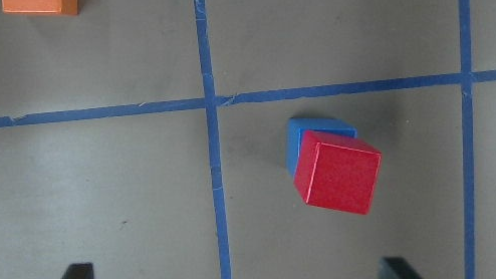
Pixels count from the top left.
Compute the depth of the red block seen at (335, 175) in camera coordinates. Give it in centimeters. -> Estimated at 34.4 cm.
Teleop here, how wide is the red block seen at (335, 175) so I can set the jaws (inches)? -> It measures about 2.4 in.
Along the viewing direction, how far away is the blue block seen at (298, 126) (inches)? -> It's roughly 15.7 in from the lens.
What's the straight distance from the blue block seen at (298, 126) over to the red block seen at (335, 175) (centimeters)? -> Straight line: 6.5 cm.
